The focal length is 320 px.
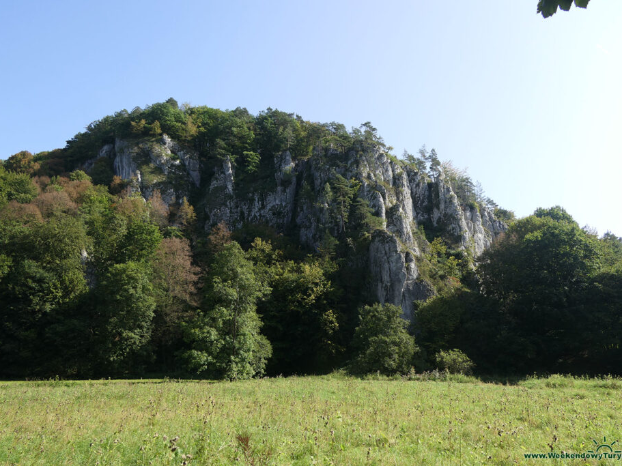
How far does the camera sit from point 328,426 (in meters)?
9.42

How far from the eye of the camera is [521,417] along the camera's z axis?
420 inches

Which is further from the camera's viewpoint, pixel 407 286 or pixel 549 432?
pixel 407 286

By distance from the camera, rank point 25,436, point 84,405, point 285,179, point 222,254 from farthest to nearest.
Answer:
point 285,179, point 222,254, point 84,405, point 25,436

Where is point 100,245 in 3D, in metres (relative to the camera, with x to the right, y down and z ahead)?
(-27.29, 1.66, 41.52)

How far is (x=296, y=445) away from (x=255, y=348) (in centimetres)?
2320

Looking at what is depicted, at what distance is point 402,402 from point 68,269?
3774 centimetres

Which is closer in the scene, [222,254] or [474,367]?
[474,367]

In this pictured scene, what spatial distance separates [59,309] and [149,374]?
11601mm

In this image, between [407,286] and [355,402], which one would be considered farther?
[407,286]

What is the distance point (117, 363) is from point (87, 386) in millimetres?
12208

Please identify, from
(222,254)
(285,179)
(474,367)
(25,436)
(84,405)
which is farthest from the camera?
(285,179)

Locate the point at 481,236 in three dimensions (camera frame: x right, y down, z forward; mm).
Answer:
(37259, 710, 70957)

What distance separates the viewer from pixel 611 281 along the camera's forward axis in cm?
3227

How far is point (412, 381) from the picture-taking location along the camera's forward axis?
2292 centimetres

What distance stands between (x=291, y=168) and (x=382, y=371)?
48.1 meters

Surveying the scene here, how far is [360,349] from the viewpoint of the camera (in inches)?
1260

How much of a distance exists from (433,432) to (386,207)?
2010 inches

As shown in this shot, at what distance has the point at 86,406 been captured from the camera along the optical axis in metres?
12.2

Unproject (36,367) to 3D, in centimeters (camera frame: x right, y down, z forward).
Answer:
(-2718, 1330, 3162)

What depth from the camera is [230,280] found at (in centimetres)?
3443

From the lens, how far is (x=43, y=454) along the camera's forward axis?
6832 mm

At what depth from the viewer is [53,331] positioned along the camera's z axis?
32.2 m
